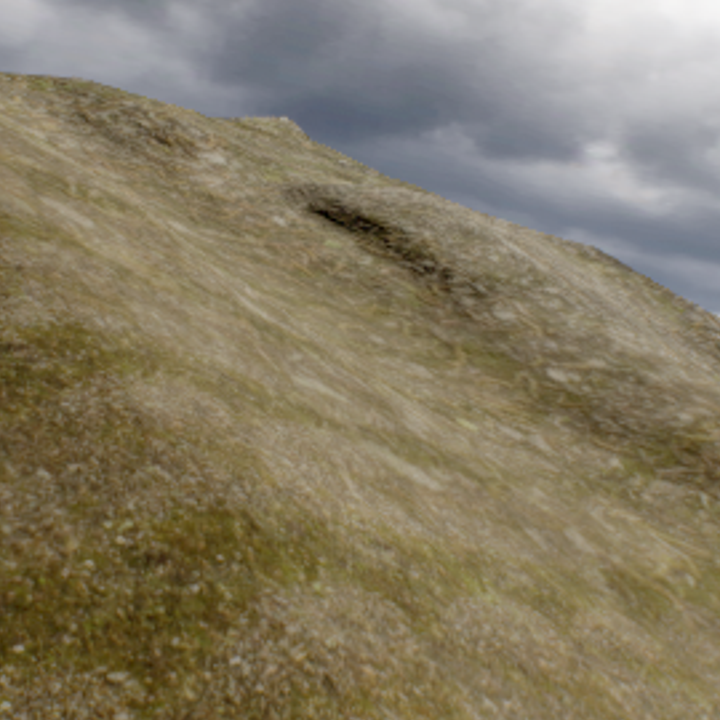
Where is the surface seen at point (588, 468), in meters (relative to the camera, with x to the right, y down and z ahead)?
(5.32, 2.35, 21.02)

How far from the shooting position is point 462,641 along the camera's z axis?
29.3ft

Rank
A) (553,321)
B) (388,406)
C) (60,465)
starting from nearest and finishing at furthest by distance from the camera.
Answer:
1. (60,465)
2. (388,406)
3. (553,321)

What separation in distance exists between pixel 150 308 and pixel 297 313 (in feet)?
35.5

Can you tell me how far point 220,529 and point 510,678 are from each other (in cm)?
329

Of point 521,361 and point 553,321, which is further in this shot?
point 553,321

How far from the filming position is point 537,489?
57.2ft

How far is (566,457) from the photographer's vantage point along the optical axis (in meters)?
21.2

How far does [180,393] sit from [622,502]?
12.8 metres

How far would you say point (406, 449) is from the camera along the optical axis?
14.4 metres

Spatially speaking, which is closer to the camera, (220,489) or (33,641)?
(33,641)

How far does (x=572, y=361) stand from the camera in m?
26.4

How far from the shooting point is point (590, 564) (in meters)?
15.0

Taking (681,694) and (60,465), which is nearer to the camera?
(60,465)

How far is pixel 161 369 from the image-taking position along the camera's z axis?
10.2m

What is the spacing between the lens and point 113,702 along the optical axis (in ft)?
20.4

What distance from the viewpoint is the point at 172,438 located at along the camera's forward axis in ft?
28.6

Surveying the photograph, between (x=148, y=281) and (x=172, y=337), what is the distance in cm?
192

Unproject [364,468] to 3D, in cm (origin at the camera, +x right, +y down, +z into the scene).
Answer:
(3, 135, 1184)

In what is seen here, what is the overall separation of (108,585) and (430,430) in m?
10.2

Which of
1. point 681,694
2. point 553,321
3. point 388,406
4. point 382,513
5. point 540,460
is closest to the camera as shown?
point 382,513

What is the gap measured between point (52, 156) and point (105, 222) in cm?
287

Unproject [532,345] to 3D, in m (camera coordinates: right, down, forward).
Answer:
(5.27, -0.64, 26.88)
